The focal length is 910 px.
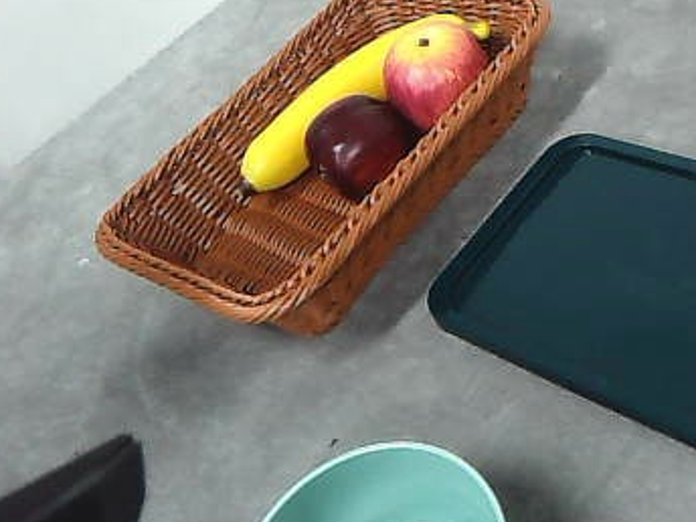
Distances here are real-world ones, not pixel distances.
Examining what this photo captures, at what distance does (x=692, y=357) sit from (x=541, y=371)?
7.7 centimetres

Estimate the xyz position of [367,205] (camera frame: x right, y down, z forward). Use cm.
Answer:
(1.1, -3.2, 52.3)

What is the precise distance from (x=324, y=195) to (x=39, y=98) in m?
1.125

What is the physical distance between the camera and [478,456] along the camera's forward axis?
45.1 centimetres

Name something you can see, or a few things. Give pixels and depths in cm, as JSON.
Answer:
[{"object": "bowl", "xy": [324, 514], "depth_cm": 42.3}, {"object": "banana", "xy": [322, 102], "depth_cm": 62.2}]

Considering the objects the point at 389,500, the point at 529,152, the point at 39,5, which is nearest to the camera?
the point at 389,500

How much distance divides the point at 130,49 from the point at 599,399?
139.7cm

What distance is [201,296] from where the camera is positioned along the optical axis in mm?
521

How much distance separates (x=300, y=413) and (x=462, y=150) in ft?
0.632

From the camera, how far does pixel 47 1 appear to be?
1.558 m

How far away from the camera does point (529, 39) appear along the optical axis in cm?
56.4

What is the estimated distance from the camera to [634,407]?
0.421 metres

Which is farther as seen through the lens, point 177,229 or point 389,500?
point 177,229

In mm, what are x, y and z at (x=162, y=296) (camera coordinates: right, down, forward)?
(-124, 24, 643)

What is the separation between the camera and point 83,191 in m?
0.781

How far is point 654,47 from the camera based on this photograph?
60.8 centimetres

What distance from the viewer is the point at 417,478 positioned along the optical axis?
1.356 ft

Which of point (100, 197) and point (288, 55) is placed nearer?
point (288, 55)
